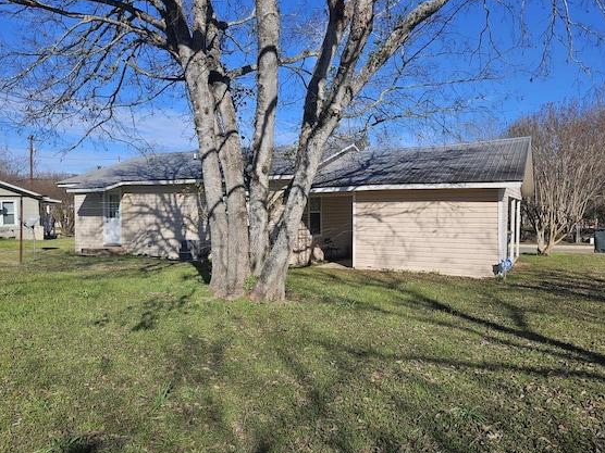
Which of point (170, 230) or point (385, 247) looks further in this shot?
point (170, 230)

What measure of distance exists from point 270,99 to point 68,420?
5921mm

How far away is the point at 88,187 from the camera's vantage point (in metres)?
15.7

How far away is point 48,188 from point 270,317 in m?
39.0

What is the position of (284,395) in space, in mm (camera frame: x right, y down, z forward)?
(-163, 1538, 3834)

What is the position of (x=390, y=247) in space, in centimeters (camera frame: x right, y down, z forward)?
(252, 59, 1219)

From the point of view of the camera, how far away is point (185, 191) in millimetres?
12298

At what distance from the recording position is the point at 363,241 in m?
12.5

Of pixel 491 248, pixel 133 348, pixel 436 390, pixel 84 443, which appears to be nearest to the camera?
pixel 84 443

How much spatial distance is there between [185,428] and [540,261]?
1451 cm

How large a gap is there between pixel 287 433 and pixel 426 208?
932 centimetres

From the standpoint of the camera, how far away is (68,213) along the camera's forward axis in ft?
99.7

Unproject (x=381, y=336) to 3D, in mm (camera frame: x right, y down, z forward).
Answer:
(1036, 1445, 5580)

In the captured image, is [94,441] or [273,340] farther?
[273,340]

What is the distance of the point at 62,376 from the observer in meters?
4.05

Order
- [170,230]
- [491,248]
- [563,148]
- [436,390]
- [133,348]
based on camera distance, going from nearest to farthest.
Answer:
1. [436,390]
2. [133,348]
3. [491,248]
4. [170,230]
5. [563,148]

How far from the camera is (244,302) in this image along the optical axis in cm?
698

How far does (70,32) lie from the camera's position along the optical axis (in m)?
7.53

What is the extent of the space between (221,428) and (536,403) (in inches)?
107

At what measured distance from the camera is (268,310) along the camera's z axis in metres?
6.66

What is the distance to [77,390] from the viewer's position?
3792 mm

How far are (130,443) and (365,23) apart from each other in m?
6.19

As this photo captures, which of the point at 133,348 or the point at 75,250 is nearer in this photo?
the point at 133,348
